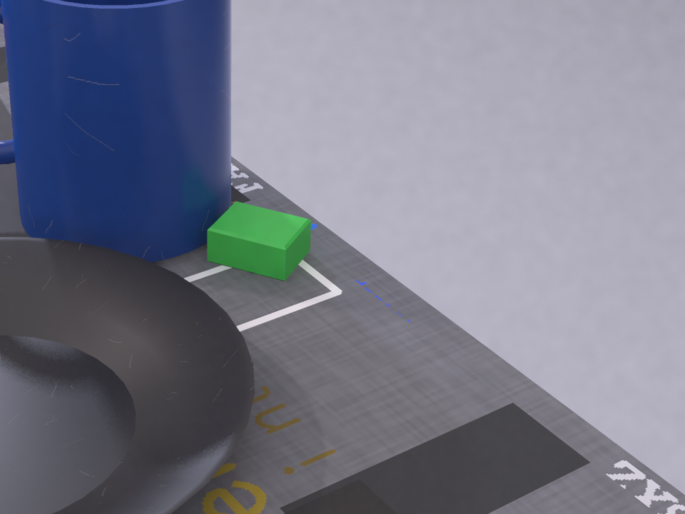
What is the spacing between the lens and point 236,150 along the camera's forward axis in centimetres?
244.5

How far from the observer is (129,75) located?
0.544m

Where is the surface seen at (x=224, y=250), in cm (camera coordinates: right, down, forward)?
(-4.8, -0.3, 58.9)

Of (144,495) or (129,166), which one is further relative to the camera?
(129,166)

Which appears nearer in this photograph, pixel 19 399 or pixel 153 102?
pixel 19 399

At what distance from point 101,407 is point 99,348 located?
3.3 centimetres

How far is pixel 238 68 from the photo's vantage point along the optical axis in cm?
272.2

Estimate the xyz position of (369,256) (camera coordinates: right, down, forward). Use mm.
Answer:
(40, -1, 2177)

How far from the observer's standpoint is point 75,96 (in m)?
0.549

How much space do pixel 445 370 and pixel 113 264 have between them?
0.434 feet

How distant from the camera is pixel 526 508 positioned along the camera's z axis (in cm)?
47.7

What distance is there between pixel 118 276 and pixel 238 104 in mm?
2063

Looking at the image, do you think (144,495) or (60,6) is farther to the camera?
(60,6)

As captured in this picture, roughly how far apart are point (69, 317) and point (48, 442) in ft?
0.222

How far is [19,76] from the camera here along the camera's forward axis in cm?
56.2

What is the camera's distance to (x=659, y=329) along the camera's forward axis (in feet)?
6.712

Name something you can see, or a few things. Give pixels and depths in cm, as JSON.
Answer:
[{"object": "block", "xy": [259, 240], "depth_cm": 58.0}]

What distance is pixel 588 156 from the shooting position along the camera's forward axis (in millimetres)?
2480
